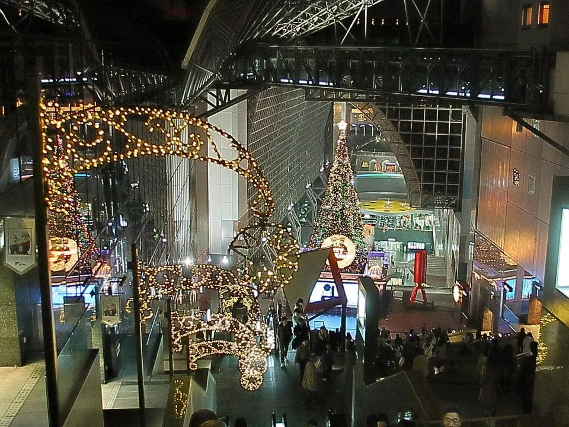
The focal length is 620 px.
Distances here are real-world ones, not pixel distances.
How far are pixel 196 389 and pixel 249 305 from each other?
2007mm

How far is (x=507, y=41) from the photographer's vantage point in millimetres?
18422

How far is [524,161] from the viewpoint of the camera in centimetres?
1592

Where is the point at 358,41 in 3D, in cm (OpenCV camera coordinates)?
(299, -691, 2495)

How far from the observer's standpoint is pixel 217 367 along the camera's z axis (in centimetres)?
1468

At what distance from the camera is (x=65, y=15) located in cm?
1380

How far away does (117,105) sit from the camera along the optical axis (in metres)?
13.6

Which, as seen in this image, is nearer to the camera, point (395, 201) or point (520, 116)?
point (520, 116)

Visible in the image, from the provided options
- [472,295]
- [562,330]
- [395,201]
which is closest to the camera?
[562,330]

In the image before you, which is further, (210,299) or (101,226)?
(210,299)

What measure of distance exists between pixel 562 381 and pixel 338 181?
17.9m

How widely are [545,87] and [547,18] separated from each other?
9.52 ft

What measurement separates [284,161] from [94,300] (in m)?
24.5

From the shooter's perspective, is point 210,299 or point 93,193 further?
point 210,299

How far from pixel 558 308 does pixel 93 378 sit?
679 cm

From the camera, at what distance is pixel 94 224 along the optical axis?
42.7 ft

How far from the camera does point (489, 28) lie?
20344 millimetres

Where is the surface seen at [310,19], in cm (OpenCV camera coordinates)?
(86, -630, 2016)

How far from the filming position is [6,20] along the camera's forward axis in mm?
11148

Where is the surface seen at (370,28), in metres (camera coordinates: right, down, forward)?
(3.42, -7.32, 24.64)

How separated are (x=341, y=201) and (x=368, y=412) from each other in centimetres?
1554

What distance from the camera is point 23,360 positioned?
10.9 m

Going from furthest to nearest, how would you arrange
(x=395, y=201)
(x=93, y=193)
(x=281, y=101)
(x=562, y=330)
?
1. (x=395, y=201)
2. (x=281, y=101)
3. (x=93, y=193)
4. (x=562, y=330)
